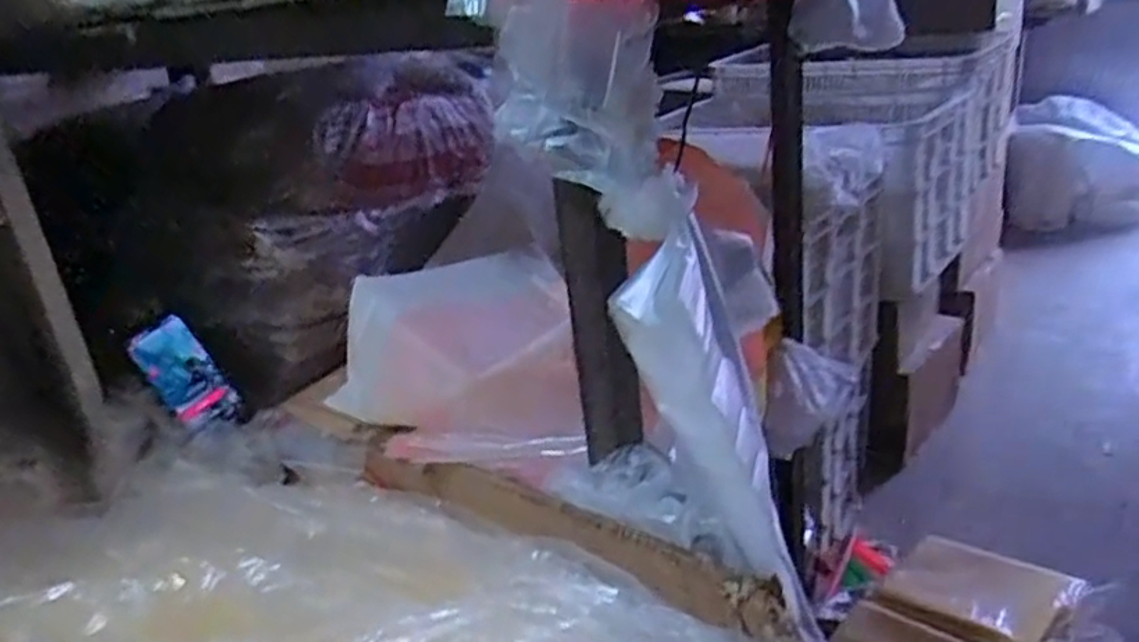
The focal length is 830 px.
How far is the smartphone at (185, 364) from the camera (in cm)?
97.0
